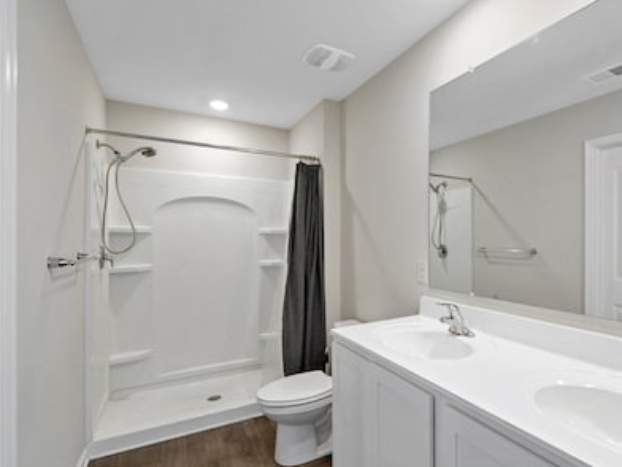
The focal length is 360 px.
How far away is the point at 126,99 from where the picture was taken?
3193 mm

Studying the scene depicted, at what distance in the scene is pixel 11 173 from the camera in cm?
124

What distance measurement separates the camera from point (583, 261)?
1.09 meters

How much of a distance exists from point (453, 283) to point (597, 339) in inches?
28.6

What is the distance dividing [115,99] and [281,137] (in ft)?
4.37

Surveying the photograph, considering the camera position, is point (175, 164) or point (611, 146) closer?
point (611, 146)

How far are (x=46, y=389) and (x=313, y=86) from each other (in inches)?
86.0

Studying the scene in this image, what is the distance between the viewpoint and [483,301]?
4.95 feet

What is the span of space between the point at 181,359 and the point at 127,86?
7.22 feet

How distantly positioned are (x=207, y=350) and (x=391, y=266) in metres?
2.06

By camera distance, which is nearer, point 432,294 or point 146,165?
point 432,294

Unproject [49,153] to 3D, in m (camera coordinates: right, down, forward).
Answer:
(-1.00, -0.32, 1.70)

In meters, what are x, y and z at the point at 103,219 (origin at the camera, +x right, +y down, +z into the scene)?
(-1.45, -0.10, 3.05)

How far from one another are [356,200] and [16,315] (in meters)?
1.84

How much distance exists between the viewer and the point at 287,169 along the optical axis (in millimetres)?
3694

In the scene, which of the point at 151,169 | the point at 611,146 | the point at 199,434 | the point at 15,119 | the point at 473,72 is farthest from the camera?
the point at 151,169

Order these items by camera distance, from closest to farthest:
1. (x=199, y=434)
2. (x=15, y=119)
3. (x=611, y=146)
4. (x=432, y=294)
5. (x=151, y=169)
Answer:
(x=611, y=146), (x=15, y=119), (x=432, y=294), (x=199, y=434), (x=151, y=169)

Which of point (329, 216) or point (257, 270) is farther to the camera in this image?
point (257, 270)

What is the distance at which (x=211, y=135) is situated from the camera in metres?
3.48

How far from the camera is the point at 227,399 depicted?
9.76 feet

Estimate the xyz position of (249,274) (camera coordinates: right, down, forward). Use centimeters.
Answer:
(-51, 39, 359)

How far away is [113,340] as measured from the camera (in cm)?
321

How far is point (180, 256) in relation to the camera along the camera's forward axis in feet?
11.2
